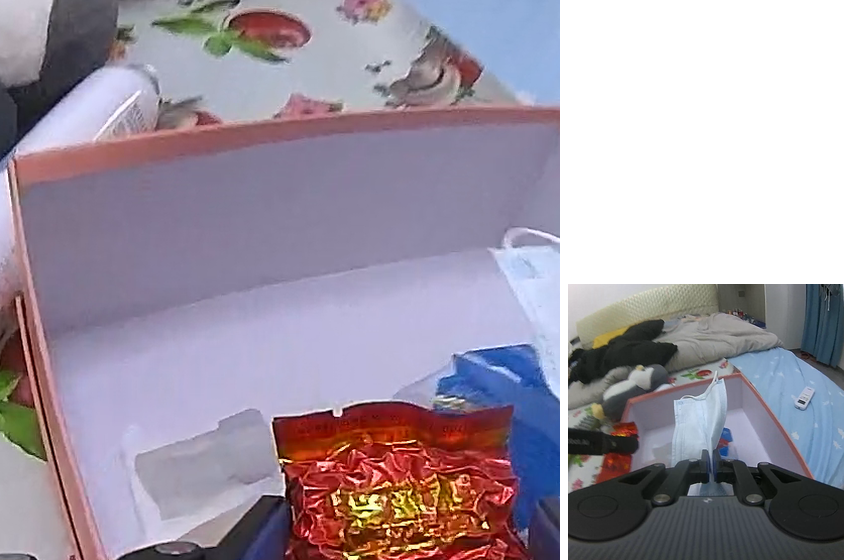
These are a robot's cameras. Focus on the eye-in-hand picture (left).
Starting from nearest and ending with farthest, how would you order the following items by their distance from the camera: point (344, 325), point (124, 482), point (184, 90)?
point (124, 482) → point (344, 325) → point (184, 90)

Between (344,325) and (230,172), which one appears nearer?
(230,172)

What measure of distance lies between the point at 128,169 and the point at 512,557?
0.794 feet

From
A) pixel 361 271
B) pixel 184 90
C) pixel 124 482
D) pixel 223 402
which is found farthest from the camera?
pixel 184 90

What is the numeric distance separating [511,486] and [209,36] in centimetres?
51.4

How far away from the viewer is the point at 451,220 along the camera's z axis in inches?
17.47

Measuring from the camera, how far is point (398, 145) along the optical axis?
1.256 ft

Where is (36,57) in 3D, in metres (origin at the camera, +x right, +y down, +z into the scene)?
(-0.148, -0.132, 0.421)

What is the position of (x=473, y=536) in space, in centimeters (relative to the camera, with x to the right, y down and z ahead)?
(3.7, 5.1, 14.0)

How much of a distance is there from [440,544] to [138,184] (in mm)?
237

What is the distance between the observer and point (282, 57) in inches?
23.23

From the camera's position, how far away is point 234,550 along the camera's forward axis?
0.363ft

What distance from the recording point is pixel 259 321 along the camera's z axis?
41.5 cm

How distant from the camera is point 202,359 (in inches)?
15.44

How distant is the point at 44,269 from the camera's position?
346 mm

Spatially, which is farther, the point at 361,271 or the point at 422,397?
the point at 361,271

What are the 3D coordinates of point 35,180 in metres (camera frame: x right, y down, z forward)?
(-0.104, -0.042, 0.304)

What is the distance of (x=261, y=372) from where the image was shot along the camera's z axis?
39.4 cm

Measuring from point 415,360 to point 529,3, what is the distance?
0.524 metres

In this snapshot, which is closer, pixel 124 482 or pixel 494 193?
pixel 124 482

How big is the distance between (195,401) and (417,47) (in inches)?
14.90

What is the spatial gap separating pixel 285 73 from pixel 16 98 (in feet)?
0.738

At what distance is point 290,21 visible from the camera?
24.74 inches
